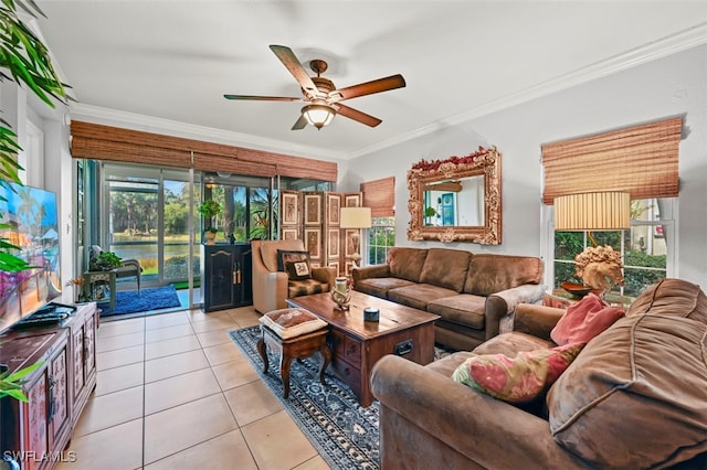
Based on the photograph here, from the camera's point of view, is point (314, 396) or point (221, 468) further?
point (314, 396)

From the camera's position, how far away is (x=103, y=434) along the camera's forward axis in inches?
68.9

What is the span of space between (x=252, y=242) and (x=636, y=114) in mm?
4439

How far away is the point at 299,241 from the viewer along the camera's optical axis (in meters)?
4.64

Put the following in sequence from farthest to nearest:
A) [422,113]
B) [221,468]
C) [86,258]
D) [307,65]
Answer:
1. [86,258]
2. [422,113]
3. [307,65]
4. [221,468]

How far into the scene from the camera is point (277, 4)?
192cm

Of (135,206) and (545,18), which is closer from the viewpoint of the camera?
(545,18)

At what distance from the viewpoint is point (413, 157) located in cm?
446

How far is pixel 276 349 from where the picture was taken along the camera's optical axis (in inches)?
84.7

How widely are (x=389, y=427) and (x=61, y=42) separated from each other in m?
3.50

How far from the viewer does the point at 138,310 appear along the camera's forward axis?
4.22 metres

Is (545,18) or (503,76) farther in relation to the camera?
(503,76)

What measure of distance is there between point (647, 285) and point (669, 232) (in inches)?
18.3

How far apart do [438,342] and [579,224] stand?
1.61 metres

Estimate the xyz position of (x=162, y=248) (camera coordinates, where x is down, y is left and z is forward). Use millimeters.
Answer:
(288, 3968, 6188)

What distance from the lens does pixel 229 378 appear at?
7.79 feet

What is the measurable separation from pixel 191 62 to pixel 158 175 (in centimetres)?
434

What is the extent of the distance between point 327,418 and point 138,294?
4932 millimetres

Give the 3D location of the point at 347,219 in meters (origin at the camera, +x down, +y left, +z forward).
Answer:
(-0.24, 0.09, 4.51)

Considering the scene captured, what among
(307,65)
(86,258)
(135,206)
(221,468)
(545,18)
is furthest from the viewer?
(135,206)

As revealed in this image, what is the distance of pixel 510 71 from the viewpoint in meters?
2.73

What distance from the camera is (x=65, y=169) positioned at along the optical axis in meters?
3.29

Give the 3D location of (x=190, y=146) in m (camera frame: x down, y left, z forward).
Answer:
(-1.25, 2.29, 4.18)
